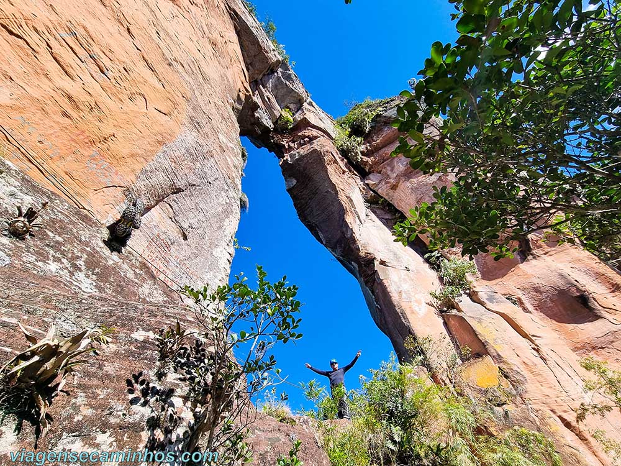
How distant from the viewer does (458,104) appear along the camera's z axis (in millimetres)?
2975

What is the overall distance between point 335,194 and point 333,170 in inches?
53.5

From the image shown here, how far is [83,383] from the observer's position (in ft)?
6.63

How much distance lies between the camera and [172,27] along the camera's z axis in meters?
8.04

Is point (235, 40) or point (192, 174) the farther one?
point (235, 40)

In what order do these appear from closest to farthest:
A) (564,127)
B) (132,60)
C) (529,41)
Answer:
(529,41) → (564,127) → (132,60)

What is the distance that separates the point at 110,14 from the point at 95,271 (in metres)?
5.13

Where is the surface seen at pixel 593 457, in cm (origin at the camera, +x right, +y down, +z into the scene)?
(623, 495, 710)

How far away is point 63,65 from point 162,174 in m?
2.08

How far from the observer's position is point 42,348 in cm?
174

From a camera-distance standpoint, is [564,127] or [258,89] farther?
[258,89]

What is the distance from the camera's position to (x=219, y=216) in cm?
762

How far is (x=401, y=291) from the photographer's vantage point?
11.8 m

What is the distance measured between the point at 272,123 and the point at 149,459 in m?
15.5

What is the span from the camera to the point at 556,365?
9.24 metres

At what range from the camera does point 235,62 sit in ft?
37.7

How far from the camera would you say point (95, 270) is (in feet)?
12.2

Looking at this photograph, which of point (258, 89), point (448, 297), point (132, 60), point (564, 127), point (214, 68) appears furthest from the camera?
point (258, 89)

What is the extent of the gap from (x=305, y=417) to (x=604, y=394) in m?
7.39

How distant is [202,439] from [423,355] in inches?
338

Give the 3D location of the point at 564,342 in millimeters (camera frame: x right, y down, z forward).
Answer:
(7996, 3447, 10133)

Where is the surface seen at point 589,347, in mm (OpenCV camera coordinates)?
(8392, 3426, 9688)

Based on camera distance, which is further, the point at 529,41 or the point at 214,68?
the point at 214,68
